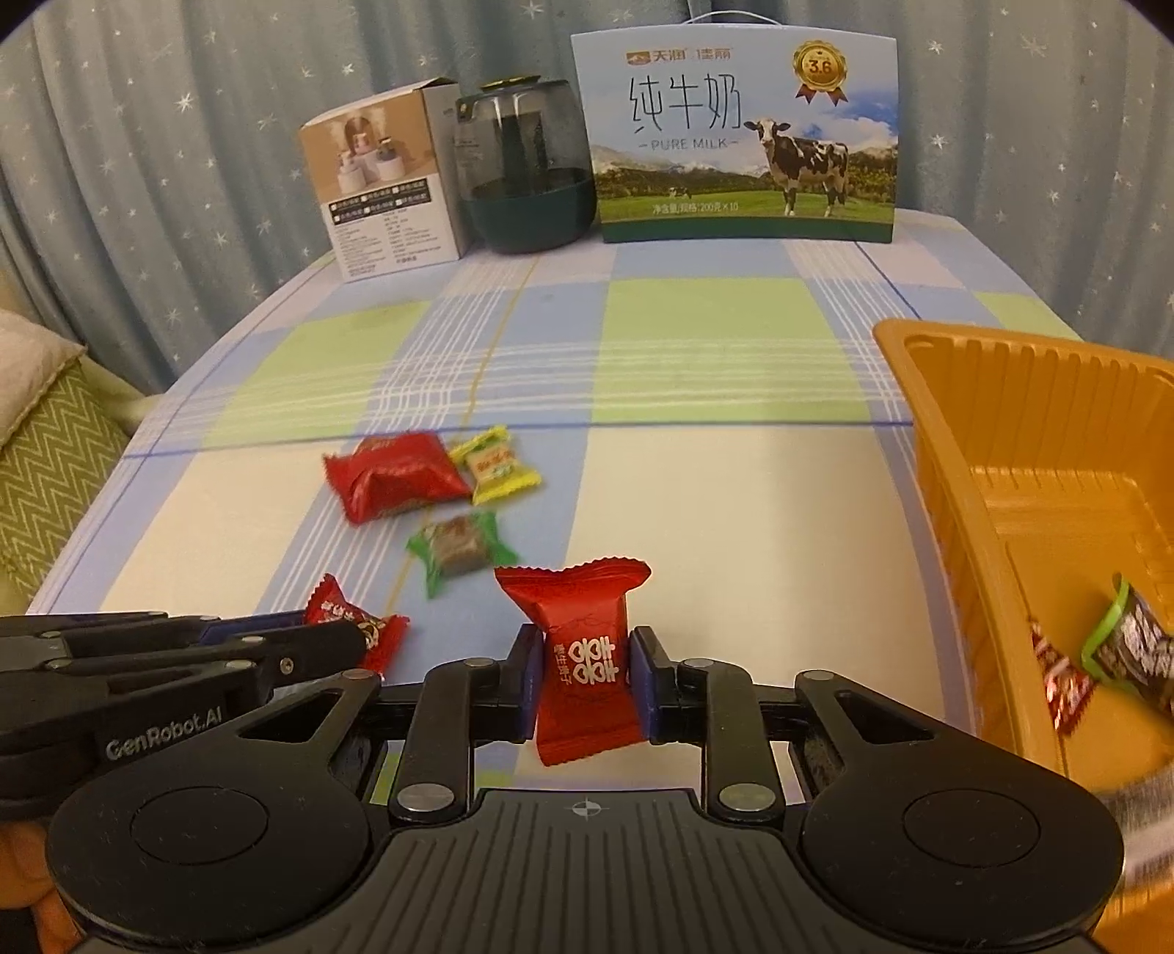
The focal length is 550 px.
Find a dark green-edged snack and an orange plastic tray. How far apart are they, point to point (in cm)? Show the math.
Dark green-edged snack: pixel (462, 544), depth ≈ 22.1 cm
Orange plastic tray: pixel (1045, 442), depth ≈ 20.1 cm
Offset in the image plane ≈ 28.3 cm
Depth offset = 22.1 - 20.1 = 2.0 cm
Straight-line distance = √(offset in the image plane² + depth offset²) = √(28.3² + 2.0²) = 28.4 cm
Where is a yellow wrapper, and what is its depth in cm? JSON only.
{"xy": [499, 475], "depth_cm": 25.3}
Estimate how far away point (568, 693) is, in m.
0.127
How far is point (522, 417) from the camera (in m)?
0.292
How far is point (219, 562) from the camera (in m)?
0.253
